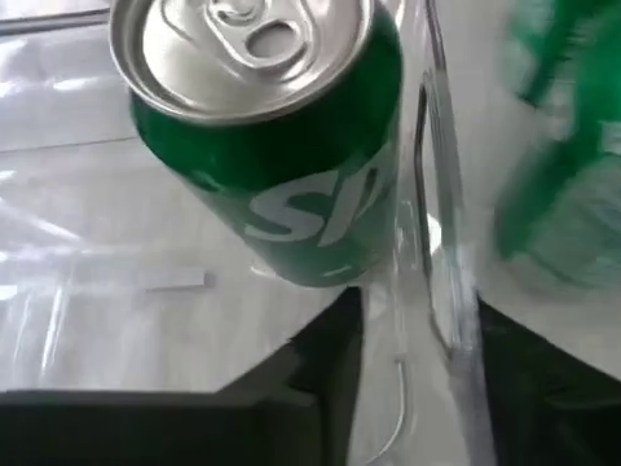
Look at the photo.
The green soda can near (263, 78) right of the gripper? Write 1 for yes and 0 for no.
0
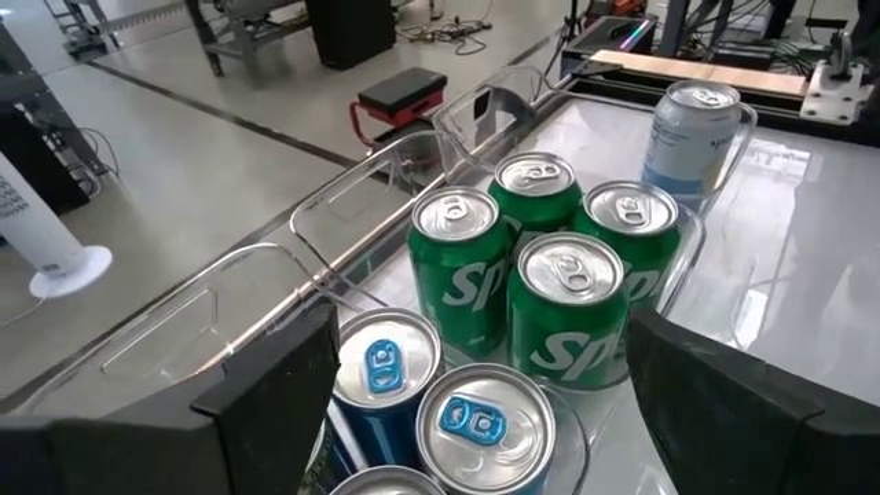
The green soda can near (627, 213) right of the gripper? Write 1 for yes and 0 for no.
1
